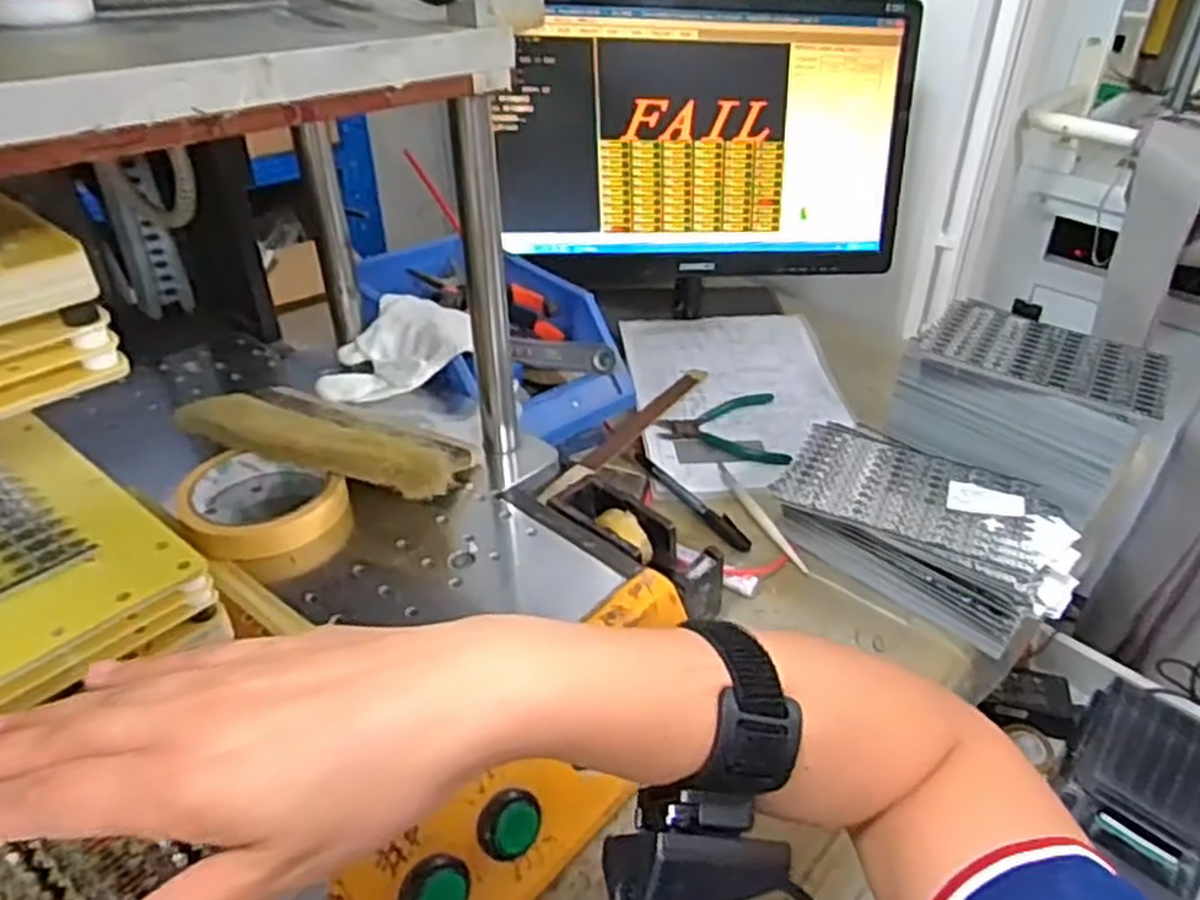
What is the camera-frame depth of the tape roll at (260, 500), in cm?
51.9
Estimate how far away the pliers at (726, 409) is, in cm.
77.5
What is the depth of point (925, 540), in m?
0.624
